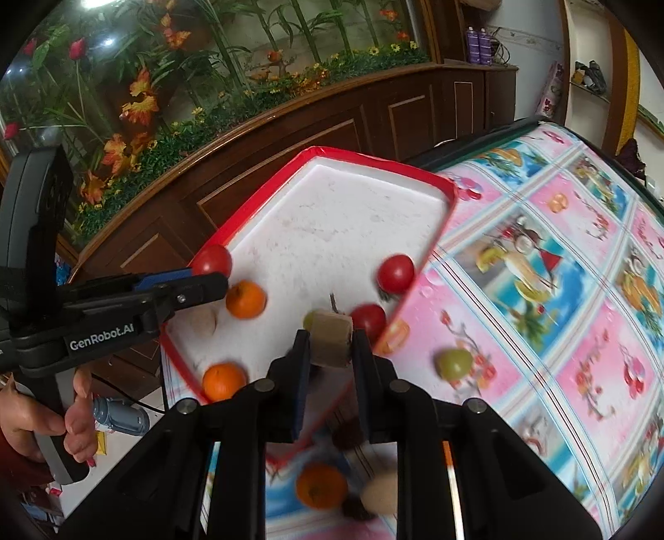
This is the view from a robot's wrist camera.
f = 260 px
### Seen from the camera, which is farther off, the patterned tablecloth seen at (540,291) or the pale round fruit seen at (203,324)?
pale round fruit

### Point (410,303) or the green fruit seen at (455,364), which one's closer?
green fruit seen at (455,364)

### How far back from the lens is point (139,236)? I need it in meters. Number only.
0.720

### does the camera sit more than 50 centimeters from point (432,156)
No.

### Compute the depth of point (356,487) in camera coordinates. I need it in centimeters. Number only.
12.9

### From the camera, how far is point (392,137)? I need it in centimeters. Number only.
99.7

